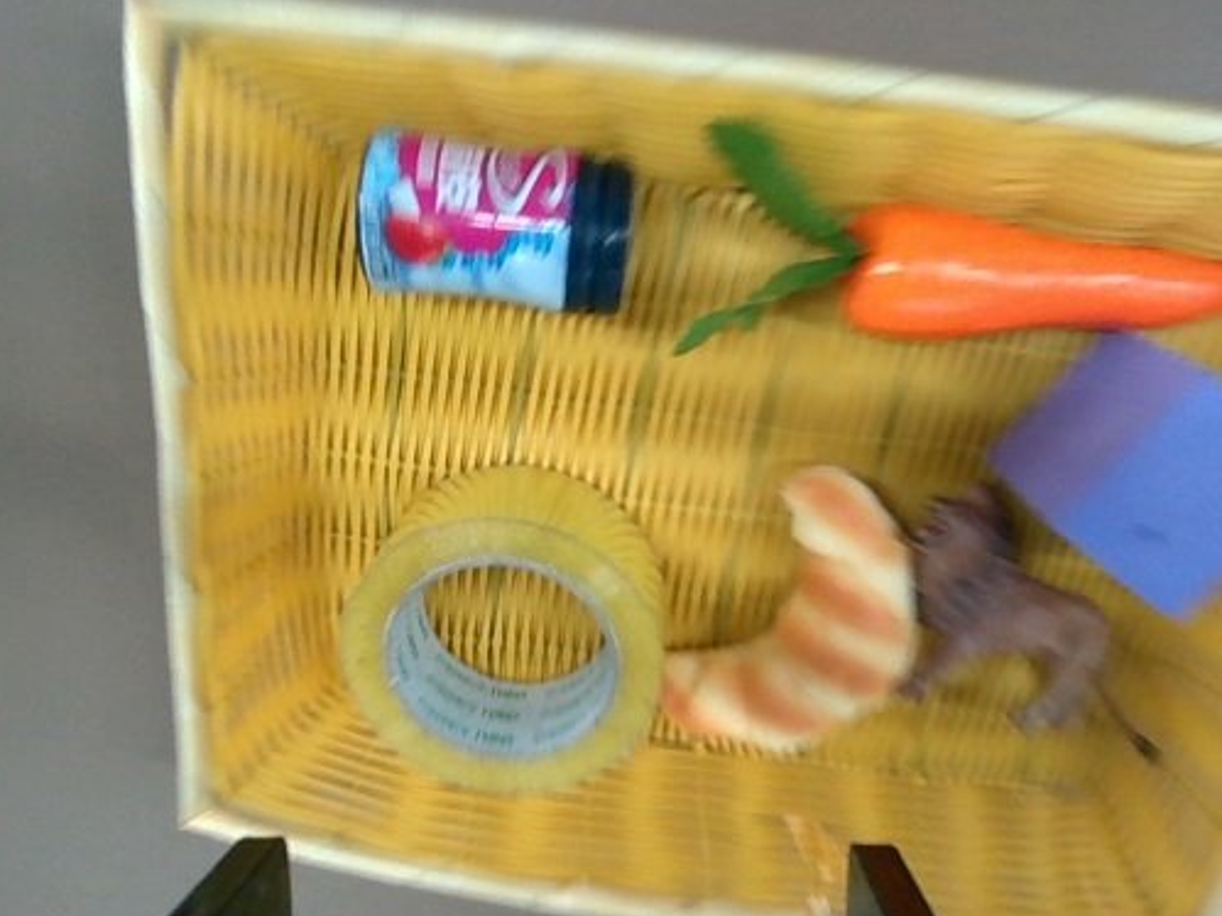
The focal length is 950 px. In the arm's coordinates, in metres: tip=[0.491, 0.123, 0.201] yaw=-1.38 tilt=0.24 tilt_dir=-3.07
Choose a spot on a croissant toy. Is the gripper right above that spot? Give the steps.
Croissant toy: at (819, 628)
Where the gripper would land: (620, 490)
Error right in the image ≈ 0.071 m
Error up in the image ≈ -0.042 m
Image right, in the arm's axes = (cos(yaw), sin(yaw)) = (cos(-1.38), sin(-1.38)) = (0.190, -0.982)
Image up, in the arm's axes = (-sin(yaw), cos(yaw)) = (0.982, 0.190)
Move = error right * image right + error up * image up = 0.071 * (0.190, -0.982) + (-0.042) * (0.982, 0.190) = (-0.028, -0.078) m
Goal = tip + move = (0.491, 0.123) + (-0.028, -0.078) = (0.463, 0.045) m
Length of the move = sqrt((-0.028)^2 + (-0.078)^2) = 0.083 m
Lined up (within 0.02 m)? 0.083 >= 0.02, so no
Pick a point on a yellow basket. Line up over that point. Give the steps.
Yellow basket: at (170, 417)
Where the gripper would land: (620, 490)
Error right in the image ≈ -0.134 m
Error up in the image ≈ 0.044 m
Image right, in the arm's axes = (cos(yaw), sin(yaw)) = (cos(-1.38), sin(-1.38)) = (0.190, -0.982)
Image up, in the arm's axes = (-sin(yaw), cos(yaw)) = (0.982, 0.190)
Move = error right * image right + error up * image up = -0.134 * (0.190, -0.982) + 0.044 * (0.982, 0.190) = (0.018, 0.140) m
Goal = tip + move = (0.491, 0.123) + (0.018, 0.140) = (0.509, 0.263) m
Length of the move = sqrt(0.018^2 + 0.140^2) = 0.141 m
Lined up before moving (within 0.02 m)? 0.141 >= 0.02, so no
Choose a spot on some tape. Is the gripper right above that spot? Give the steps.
Tape: at (508, 518)
Where the gripper would land: (620, 490)
Error right in the image ≈ -0.034 m
Error up in the image ≈ 0.008 m (as if seen from straight overhead; perspective puts the point's pixel below the landing spot)
Image right, in the arm's axes = (cos(yaw), sin(yaw)) = (cos(-1.38), sin(-1.38)) = (0.190, -0.982)
Image up, in the arm's axes = (-sin(yaw), cos(yaw)) = (0.982, 0.190)
Move = error right * image right + error up * image up = -0.034 * (0.190, -0.982) + 0.008 * (0.982, 0.190) = (0.001, 0.035) m
Goal = tip + move = (0.491, 0.123) + (0.001, 0.035) = (0.492, 0.158) m
Length of the move = sqrt(0.001^2 + 0.035^2) = 0.035 m
Lined up (within 0.02 m)? 0.035 >= 0.02, so no
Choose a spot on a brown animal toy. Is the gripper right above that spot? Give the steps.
Brown animal toy: at (1002, 628)
Where the gripper would land: (620, 490)
Error right in the image ≈ 0.135 m
Error up in the image ≈ -0.040 m
Image right, in the arm's axes = (cos(yaw), sin(yaw)) = (cos(-1.38), sin(-1.38)) = (0.190, -0.982)
Image up, in the arm's axes = (-sin(yaw), cos(yaw)) = (0.982, 0.190)
Move = error right * image right + error up * image up = 0.135 * (0.190, -0.982) + (-0.040) * (0.982, 0.190) = (-0.014, -0.140) m
Goal = tip + move = (0.491, 0.123) + (-0.014, -0.140) = (0.477, -0.017) m
Length of the move = sqrt((-0.014)^2 + (-0.140)^2) = 0.141 m
Lined up (within 0.02 m)? 0.141 >= 0.02, so no
